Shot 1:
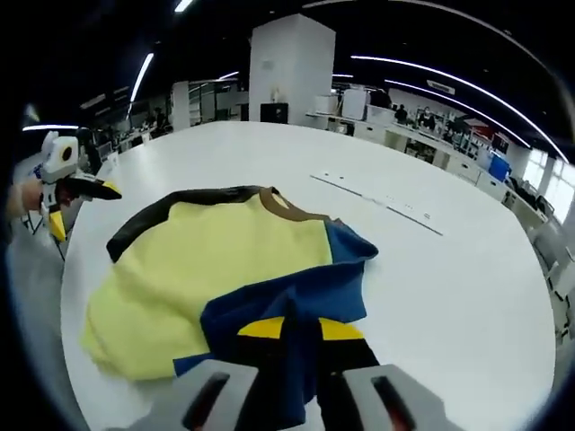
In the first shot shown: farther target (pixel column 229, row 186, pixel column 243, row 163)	pixel column 243, row 163
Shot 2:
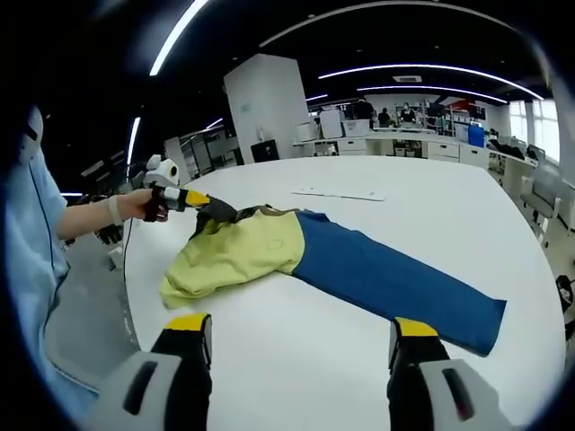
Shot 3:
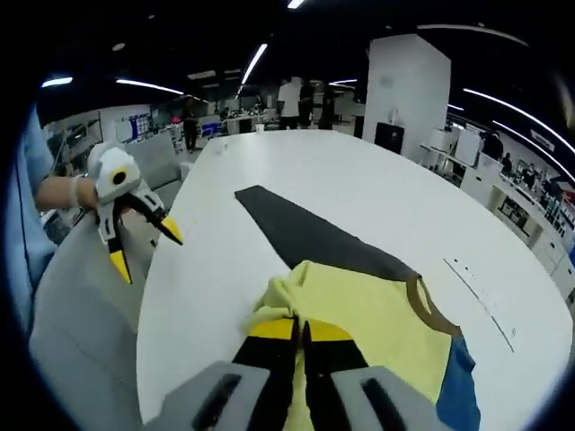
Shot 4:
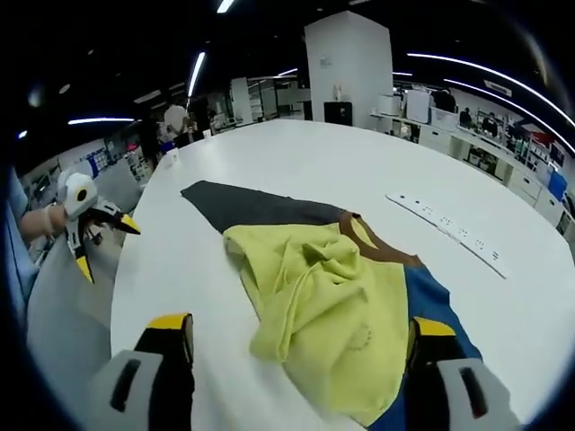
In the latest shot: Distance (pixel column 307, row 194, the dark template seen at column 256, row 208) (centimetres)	11
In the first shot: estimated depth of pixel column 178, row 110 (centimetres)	384
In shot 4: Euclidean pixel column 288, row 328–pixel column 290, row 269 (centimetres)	9
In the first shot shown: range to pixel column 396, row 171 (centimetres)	49
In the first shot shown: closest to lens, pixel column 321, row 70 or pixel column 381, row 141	pixel column 381, row 141
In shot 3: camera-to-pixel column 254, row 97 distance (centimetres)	443
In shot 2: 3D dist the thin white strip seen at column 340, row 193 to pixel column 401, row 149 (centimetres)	431
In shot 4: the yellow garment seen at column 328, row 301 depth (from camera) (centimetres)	14
